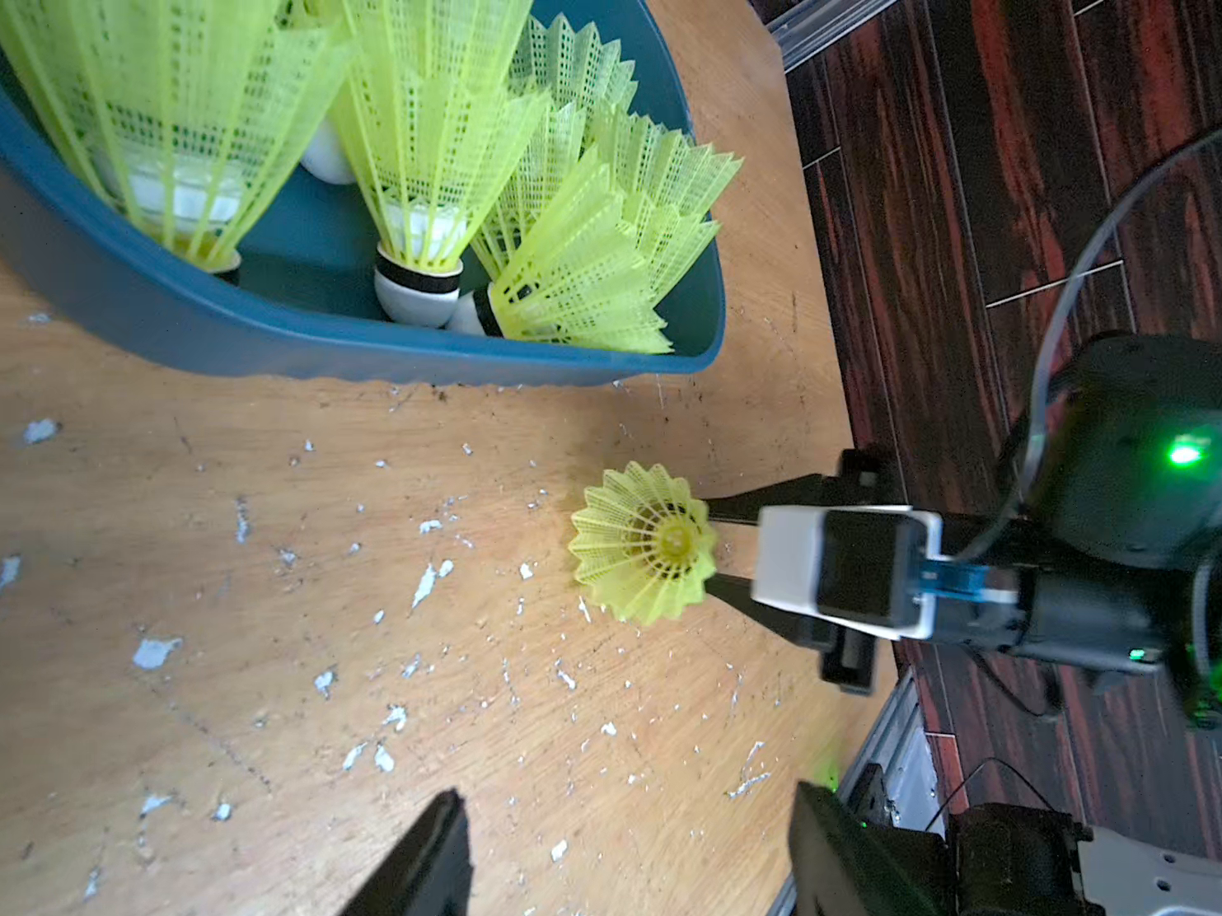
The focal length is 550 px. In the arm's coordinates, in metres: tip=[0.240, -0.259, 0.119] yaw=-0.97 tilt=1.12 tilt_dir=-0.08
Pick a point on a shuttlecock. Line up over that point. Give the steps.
Shuttlecock: pixel (643, 533)
Going straight down, the gripper lands at: (316, 763)
Gap right in the picture ≈ 0.122 m
Gap up in the picture ≈ 0.082 m
Picture right, in the arm's axes = (cos(yaw), sin(yaw)) = (cos(-0.97), sin(-0.97)) = (0.565, -0.825)
Picture up, in the arm's axes = (-sin(yaw), cos(yaw)) = (0.825, 0.565)
Move = gap right * picture right + gap up * picture up = 0.122 * (0.565, -0.825) + 0.082 * (0.825, 0.565) = (0.137, -0.054) m
Target = tip + move = (0.240, -0.259) + (0.137, -0.054) = (0.377, -0.313) m
Distance to move = sqrt(0.137^2 + (-0.054)^2) = 0.147 m
Lined up before the move (within 0.02 m)? 0.147 >= 0.02, so no
